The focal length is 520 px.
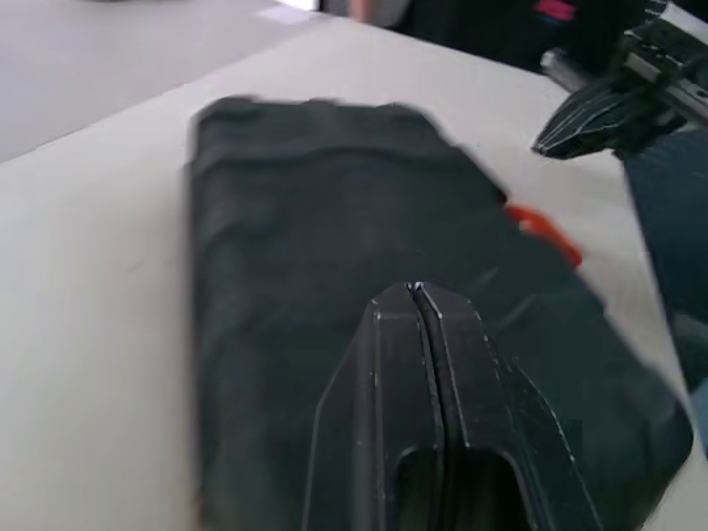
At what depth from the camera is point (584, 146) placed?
0.27 m

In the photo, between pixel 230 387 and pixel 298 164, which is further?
pixel 298 164

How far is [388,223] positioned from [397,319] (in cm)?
13.7

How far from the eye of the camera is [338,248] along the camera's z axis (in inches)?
7.57

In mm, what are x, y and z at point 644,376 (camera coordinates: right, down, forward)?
(96, 37, 167)

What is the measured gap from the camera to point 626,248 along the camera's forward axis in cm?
34.7

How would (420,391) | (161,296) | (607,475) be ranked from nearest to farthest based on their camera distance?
(420,391), (607,475), (161,296)

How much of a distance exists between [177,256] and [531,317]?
16.3cm

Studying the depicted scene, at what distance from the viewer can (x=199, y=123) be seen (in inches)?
11.03

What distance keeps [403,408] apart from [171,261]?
0.20 metres

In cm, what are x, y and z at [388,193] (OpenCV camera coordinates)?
(1.5, -3.1, 22.7)

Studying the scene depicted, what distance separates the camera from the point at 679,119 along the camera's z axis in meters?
0.28

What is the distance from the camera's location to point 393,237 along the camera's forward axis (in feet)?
0.65

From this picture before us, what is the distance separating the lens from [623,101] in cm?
26.8

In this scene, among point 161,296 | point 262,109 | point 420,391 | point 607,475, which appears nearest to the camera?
point 420,391

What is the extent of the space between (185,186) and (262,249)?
128 millimetres

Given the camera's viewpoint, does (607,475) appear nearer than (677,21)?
Yes

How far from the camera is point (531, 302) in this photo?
0.18m

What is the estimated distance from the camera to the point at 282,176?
232mm

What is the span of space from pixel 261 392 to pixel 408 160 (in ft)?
0.49

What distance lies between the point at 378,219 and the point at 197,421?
101 mm

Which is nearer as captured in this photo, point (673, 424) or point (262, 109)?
point (673, 424)

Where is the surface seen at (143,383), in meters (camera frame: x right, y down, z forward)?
(-0.074, 0.042, 0.183)
